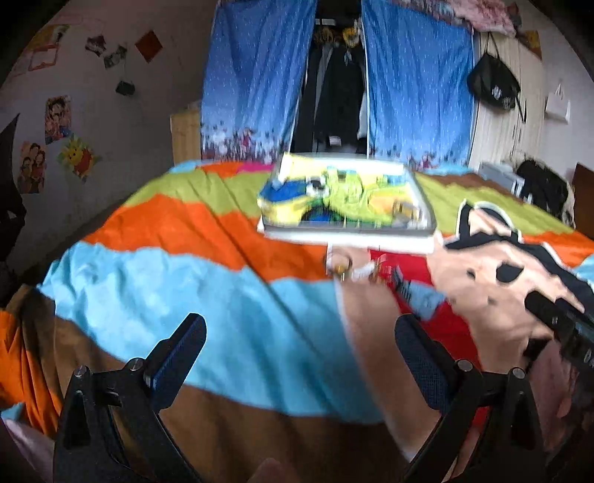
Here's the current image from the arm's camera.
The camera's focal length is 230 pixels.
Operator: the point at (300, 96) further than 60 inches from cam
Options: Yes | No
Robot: No
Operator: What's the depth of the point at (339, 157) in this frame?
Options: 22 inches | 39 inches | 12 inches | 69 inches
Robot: 22 inches
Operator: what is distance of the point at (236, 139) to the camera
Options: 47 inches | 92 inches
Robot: 47 inches
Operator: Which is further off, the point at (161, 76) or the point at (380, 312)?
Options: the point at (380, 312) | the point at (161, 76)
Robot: the point at (161, 76)
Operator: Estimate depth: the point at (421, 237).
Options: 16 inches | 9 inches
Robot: 16 inches
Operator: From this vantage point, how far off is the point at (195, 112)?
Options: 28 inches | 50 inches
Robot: 50 inches
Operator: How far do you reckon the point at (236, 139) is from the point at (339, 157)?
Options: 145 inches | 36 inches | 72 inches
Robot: 36 inches
